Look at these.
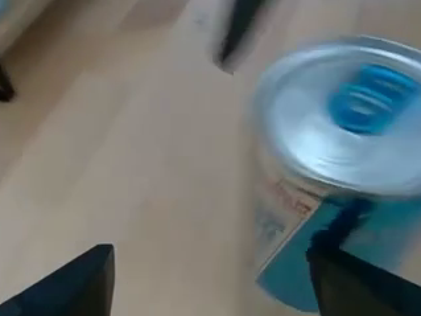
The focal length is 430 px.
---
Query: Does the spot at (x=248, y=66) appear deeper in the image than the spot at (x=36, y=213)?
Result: yep
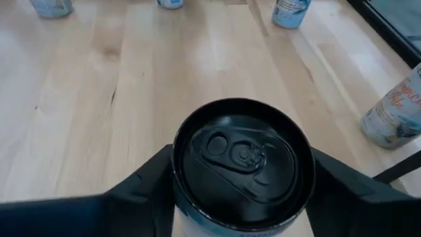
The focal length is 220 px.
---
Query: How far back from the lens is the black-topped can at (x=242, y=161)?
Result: about 90 mm
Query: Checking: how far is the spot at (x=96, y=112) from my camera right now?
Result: about 276 mm
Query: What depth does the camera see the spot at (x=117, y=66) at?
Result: about 323 mm
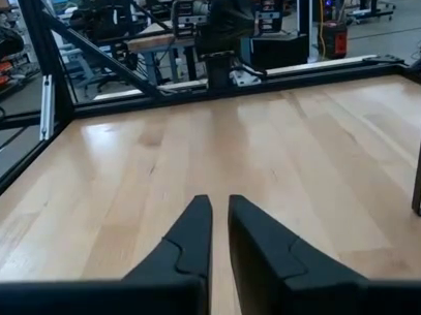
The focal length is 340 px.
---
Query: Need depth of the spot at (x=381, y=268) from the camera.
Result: about 271 mm
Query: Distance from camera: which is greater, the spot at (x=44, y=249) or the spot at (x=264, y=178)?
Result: the spot at (x=264, y=178)
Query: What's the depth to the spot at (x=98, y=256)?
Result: about 318 mm
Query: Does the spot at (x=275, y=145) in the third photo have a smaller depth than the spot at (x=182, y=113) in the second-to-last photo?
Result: nope
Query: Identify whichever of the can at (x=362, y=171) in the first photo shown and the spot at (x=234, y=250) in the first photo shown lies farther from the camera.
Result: the spot at (x=234, y=250) in the first photo shown
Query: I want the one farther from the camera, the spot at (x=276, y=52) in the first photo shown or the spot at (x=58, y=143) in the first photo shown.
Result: the spot at (x=276, y=52) in the first photo shown
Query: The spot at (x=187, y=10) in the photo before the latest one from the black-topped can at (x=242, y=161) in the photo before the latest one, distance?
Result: about 400 mm
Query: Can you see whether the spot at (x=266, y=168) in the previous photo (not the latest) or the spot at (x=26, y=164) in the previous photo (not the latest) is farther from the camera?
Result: the spot at (x=26, y=164) in the previous photo (not the latest)
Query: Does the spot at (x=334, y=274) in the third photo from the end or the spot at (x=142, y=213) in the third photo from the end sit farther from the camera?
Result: the spot at (x=142, y=213) in the third photo from the end
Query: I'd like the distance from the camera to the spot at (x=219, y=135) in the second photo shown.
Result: about 97 mm
